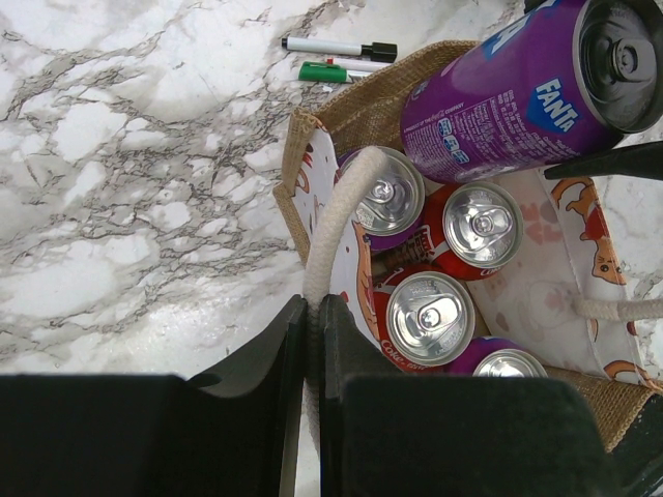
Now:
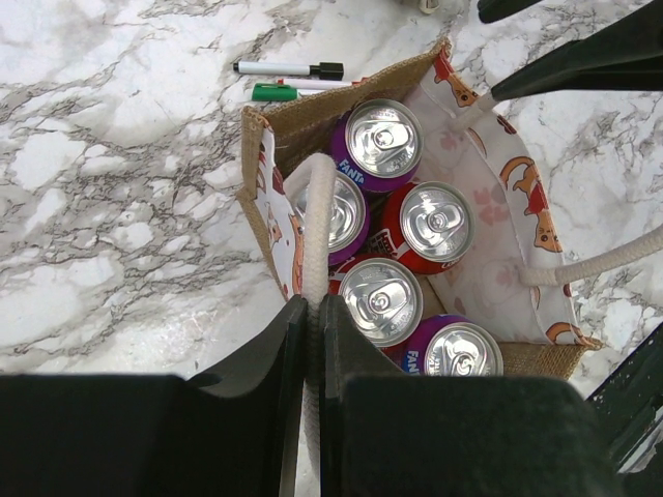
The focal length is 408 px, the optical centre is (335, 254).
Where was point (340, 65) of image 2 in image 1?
[393, 46]
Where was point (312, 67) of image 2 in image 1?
[364, 47]
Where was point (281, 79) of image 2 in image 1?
[330, 58]
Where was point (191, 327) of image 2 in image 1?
[224, 313]
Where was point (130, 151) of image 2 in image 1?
[171, 127]
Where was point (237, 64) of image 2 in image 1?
[286, 40]
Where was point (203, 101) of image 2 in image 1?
[248, 78]
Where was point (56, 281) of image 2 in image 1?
[93, 256]
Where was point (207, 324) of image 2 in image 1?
[240, 311]
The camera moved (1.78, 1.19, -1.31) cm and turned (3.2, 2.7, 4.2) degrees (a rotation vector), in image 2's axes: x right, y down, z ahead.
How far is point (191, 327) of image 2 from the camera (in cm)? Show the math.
Same point in image 1: (224, 313)
Lens distortion: small
Corrected for the turn = (224, 313) rotated by (-3.2, -2.7, -4.2) degrees = (207, 346)
Shift in y = 346 − 327 = 19 px
Pixels from centre = 346 − 254 = 92 px
Depth = (focal length × move down − pixels from centre × move ahead) ÷ shift = (408 × 1.19 − 92 × (-1.31)) ÷ 19 = (485.52 − (-120.52)) ÷ 19 = 606.04 ÷ 19 = 31.9 cm
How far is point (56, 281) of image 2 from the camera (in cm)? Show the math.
Same point in image 1: (93, 256)
Lens distortion: small
Corrected for the turn = (93, 256) rotated by (-3.2, -2.7, -4.2) degrees = (67, 298)
Shift in y = 298 − 281 = 17 px
Pixels from centre = 298 − 254 = 44 px
Depth = (focal length × move down − pixels from centre × move ahead) ÷ shift = (408 × 1.19 − 44 × (-1.31)) ÷ 17 = (485.52 − (-57.64)) ÷ 17 = 543.16 ÷ 17 = 32.0 cm
